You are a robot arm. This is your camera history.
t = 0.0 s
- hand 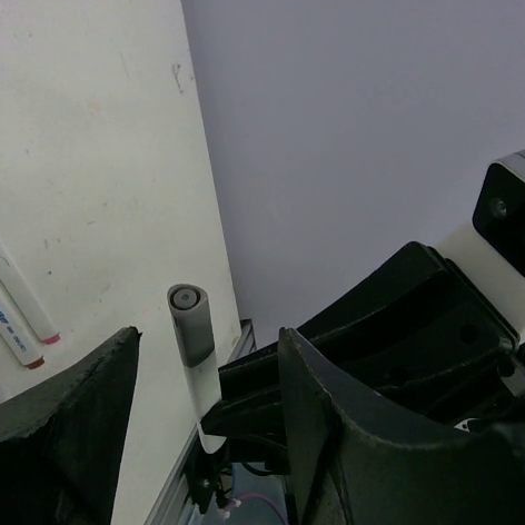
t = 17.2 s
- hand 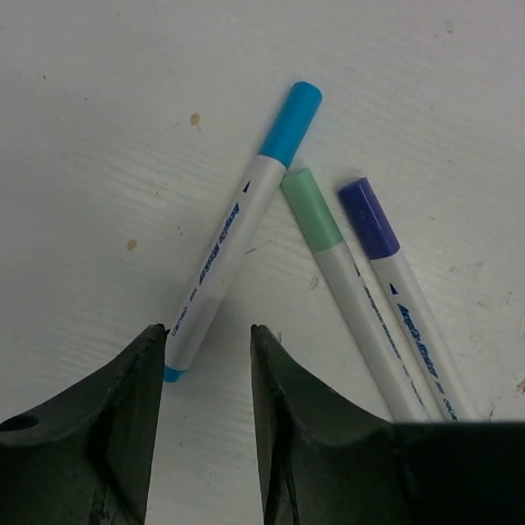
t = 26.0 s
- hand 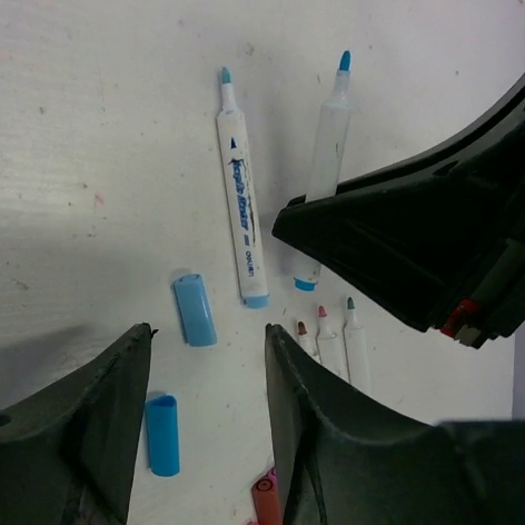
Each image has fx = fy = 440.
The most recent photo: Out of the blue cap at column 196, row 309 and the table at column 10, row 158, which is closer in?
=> The nearer one is the table.
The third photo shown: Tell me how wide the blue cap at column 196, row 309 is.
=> About 1.3 cm across.
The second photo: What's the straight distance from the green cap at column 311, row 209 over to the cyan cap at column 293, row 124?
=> ~3.2 cm
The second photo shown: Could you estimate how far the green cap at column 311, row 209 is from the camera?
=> Estimated at 16.1 cm.
